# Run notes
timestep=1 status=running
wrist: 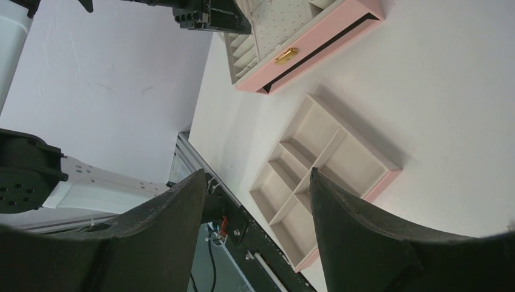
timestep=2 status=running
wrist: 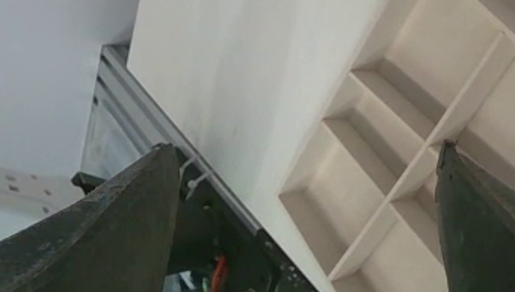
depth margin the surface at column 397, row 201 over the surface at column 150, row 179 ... 0.272 m.
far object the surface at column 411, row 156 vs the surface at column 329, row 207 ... The surface at column 329, row 207.
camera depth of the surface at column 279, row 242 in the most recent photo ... 0.543 m.
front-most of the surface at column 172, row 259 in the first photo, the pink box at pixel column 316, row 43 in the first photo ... The surface at column 172, row 259 in the first photo.
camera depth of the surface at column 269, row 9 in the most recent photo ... 0.532 m.
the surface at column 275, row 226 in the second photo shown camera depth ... 0.547 m.
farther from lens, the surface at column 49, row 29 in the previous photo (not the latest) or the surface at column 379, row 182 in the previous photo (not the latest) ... The surface at column 49, row 29 in the previous photo (not the latest).
